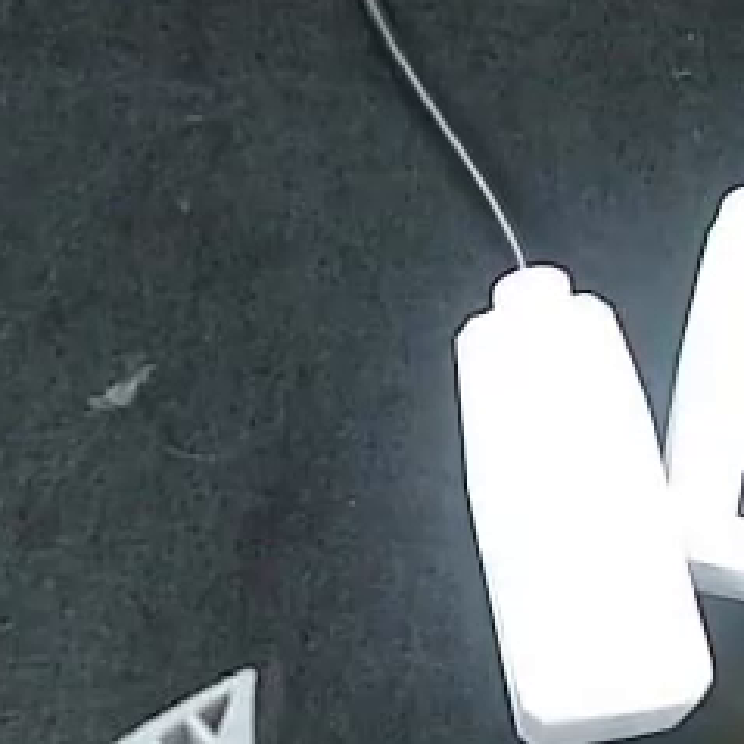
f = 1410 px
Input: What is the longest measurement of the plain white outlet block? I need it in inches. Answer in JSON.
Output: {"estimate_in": 2.1}
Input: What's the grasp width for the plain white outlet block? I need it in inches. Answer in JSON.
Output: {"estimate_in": 0.8}
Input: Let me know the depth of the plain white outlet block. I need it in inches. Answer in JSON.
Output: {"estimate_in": 5.9}
